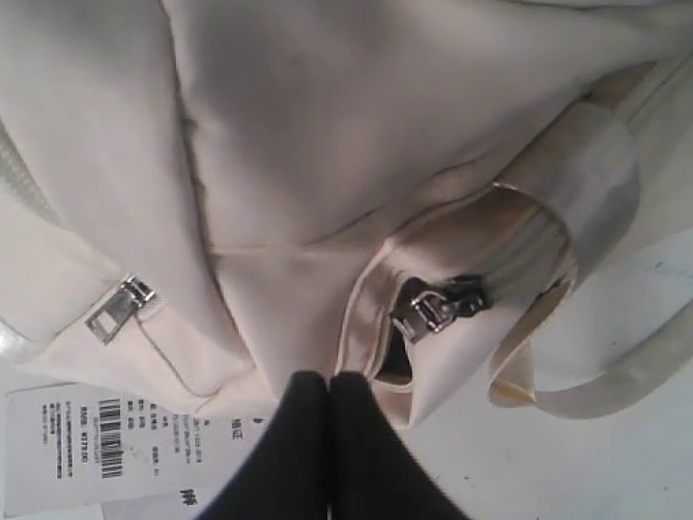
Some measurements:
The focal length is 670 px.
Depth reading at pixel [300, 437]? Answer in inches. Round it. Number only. 4
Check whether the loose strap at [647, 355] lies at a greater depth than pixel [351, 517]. Yes
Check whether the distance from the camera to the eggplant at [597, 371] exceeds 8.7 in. Not in frame
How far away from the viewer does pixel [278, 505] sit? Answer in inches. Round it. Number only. 3
